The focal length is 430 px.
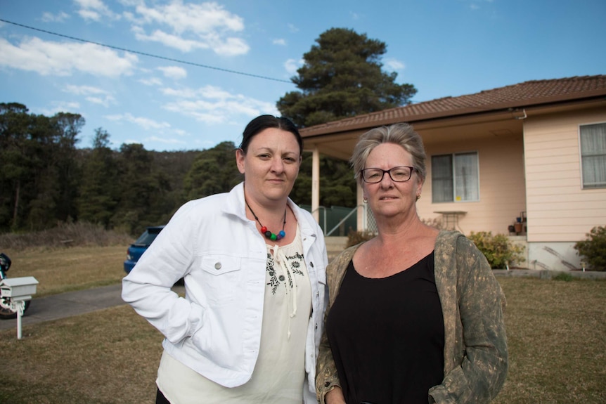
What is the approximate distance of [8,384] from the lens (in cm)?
433

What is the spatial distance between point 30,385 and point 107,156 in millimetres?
55520

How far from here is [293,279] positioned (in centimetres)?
207

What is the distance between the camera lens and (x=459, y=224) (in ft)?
40.4

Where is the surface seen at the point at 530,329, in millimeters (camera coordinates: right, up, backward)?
(2831, -1584, -5340)

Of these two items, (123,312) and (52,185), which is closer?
(123,312)

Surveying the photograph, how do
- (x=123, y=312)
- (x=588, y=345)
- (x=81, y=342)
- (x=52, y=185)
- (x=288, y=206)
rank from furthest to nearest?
(x=52, y=185) → (x=123, y=312) → (x=81, y=342) → (x=588, y=345) → (x=288, y=206)

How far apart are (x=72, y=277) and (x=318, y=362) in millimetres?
12283

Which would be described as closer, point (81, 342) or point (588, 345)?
point (588, 345)

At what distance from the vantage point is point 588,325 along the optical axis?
17.4ft

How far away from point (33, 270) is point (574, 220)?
15.7 meters

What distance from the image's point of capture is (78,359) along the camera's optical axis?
512 cm

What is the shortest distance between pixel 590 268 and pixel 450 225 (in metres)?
3.82

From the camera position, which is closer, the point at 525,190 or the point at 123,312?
the point at 123,312

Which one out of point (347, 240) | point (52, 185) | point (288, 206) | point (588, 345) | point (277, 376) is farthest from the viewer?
point (52, 185)

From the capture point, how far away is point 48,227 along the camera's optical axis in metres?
46.9

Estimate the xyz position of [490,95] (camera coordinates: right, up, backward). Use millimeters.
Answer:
(5562, 3172, -12734)

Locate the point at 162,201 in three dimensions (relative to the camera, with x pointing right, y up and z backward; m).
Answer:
(-16.61, 0.08, -50.56)

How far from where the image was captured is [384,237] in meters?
2.07

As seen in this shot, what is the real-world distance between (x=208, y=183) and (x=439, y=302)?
42250 mm

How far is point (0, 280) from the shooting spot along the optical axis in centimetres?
650

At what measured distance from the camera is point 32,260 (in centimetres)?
1783

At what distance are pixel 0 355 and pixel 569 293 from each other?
8289mm
